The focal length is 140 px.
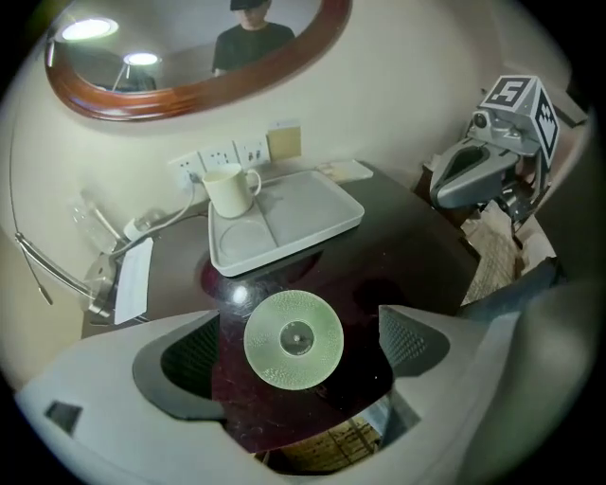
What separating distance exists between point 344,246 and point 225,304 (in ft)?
0.75

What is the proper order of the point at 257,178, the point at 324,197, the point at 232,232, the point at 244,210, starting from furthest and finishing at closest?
the point at 257,178 → the point at 324,197 → the point at 244,210 → the point at 232,232

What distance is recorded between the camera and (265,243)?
253mm

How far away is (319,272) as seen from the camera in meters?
0.23

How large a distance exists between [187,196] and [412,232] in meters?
0.62

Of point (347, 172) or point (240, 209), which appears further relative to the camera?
point (347, 172)

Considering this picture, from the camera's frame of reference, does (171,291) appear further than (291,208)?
No

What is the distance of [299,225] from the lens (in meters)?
0.29

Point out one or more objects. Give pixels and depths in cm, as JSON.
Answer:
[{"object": "cup", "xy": [228, 193], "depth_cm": 25.0}]

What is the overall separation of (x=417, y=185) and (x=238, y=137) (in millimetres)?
1242

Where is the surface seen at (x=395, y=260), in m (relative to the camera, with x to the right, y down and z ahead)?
(0.183, 0.044, 0.245)

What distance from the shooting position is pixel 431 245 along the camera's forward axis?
26.5cm

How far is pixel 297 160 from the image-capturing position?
44.4cm

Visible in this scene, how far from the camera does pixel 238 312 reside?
192 mm

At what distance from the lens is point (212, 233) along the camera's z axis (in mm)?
258

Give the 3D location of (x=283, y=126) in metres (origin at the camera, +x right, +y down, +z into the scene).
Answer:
(-0.047, -0.321, 0.348)

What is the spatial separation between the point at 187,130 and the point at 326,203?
397mm

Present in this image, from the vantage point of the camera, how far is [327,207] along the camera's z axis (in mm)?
325
